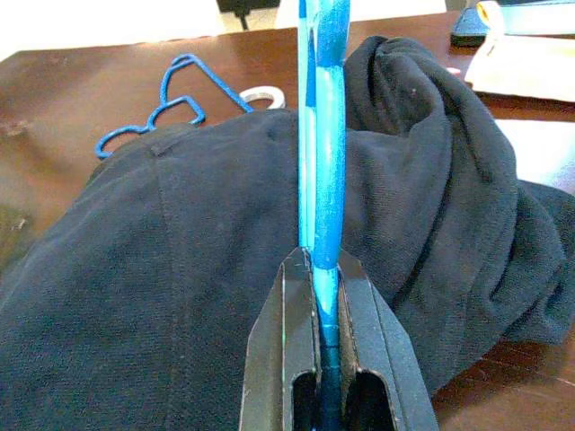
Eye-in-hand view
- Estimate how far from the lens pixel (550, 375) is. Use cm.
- 17.8 centimetres
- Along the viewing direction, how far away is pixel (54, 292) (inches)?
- 5.0 inches
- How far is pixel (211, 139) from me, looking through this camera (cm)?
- 17.7 centimetres
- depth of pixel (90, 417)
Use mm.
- 112 millimetres
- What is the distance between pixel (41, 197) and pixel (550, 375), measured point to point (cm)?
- 45.5 centimetres
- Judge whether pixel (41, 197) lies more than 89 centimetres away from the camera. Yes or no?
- No
